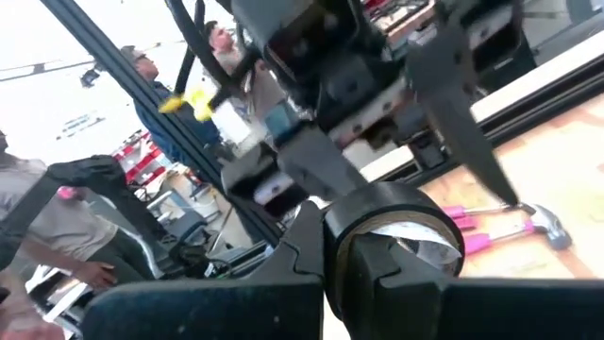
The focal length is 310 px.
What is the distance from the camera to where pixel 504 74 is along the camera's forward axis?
1.855 m

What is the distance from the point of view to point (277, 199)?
195 millimetres

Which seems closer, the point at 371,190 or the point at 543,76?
the point at 371,190

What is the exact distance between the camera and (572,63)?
56.5 cm

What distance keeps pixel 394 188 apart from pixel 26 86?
4.447 meters

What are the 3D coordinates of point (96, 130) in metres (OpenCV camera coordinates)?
(-2.501, -0.476, 3.724)

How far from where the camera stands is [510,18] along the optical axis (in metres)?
0.157

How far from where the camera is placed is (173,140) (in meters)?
0.599

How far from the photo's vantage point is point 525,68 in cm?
177.7

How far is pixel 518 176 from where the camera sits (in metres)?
0.452

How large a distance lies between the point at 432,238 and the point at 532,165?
1.559ft

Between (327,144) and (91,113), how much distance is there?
440.9cm

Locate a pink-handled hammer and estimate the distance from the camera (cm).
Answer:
(514, 227), 38.8 cm

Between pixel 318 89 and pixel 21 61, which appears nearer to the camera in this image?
pixel 318 89

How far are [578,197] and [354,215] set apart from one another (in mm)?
432

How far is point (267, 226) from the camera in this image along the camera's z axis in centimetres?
66.1

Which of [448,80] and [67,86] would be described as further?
[67,86]

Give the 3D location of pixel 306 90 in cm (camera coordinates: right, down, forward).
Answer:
(0.3, -4.3, 16.4)
